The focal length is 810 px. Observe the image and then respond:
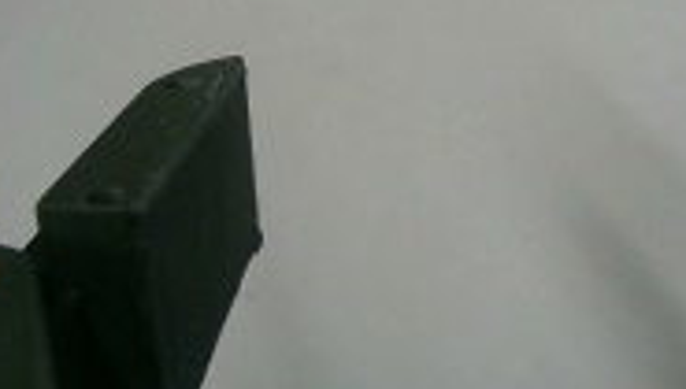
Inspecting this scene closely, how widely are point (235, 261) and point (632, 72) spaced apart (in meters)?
0.11

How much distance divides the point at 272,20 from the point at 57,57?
7.8 centimetres

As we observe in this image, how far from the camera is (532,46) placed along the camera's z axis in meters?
0.19

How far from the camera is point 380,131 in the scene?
0.19 metres

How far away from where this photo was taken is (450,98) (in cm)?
18.9

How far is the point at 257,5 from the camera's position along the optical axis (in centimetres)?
23.4

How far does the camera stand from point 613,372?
0.475 feet

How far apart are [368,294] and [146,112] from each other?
9.0cm

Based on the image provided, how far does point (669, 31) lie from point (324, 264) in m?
0.09

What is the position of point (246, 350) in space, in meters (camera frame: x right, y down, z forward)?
(-0.020, 0.033, 0.182)

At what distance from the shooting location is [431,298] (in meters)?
0.17

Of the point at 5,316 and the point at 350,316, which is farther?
the point at 350,316

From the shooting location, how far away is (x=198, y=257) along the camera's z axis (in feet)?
0.30

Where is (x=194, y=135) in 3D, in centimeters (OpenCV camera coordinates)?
(-1.6, -0.7, 9.0)

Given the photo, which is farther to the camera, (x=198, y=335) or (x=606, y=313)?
(x=606, y=313)

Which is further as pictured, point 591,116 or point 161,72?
point 161,72

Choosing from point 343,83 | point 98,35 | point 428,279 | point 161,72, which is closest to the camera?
point 428,279

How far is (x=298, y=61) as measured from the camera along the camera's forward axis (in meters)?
0.22

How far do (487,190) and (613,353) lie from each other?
4.5 cm

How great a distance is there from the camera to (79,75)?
0.831 ft

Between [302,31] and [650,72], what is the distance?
0.10 meters

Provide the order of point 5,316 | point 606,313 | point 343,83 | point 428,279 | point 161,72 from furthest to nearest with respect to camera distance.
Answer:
1. point 161,72
2. point 343,83
3. point 428,279
4. point 606,313
5. point 5,316

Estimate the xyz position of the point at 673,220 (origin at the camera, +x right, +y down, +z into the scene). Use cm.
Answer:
(6.5, 0.5, 15.2)
